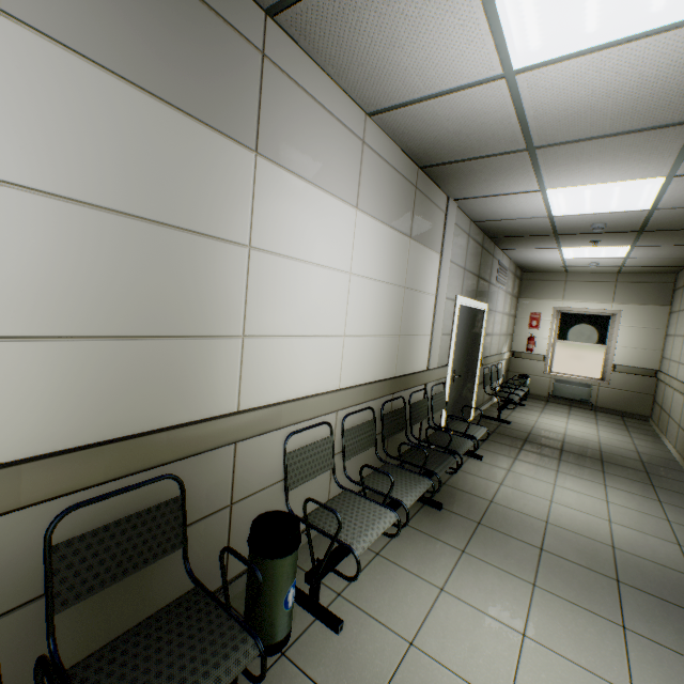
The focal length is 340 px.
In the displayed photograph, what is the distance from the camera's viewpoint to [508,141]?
9.06ft

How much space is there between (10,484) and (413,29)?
2655 millimetres

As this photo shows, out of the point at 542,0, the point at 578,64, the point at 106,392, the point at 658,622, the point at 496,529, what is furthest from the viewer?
the point at 496,529

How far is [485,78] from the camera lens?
6.88 feet

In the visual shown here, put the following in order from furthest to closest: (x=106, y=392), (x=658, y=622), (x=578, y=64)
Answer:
(x=658, y=622) → (x=578, y=64) → (x=106, y=392)

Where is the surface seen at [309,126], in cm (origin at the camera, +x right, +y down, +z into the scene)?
(-20, -135, 214)

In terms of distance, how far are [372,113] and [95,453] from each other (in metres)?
2.77

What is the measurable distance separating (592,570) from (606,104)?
3.34 meters

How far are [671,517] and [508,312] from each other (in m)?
5.37

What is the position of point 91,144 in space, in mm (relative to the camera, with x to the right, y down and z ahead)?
(-924, -727, 1261)

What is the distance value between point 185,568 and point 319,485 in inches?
48.0

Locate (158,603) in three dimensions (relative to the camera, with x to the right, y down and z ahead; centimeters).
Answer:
(-92, 132, 172)

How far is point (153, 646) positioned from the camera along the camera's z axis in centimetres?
131

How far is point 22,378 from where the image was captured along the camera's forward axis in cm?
119

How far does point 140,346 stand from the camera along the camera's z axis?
1.49 m

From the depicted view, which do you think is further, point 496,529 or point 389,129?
point 496,529

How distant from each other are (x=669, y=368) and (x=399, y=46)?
809 centimetres

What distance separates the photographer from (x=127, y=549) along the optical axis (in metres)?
1.47

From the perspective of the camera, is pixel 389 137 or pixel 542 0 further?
pixel 389 137

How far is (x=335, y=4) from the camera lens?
5.50ft

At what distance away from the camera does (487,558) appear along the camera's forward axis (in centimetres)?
267

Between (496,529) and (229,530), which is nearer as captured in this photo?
(229,530)

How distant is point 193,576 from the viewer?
5.37 feet
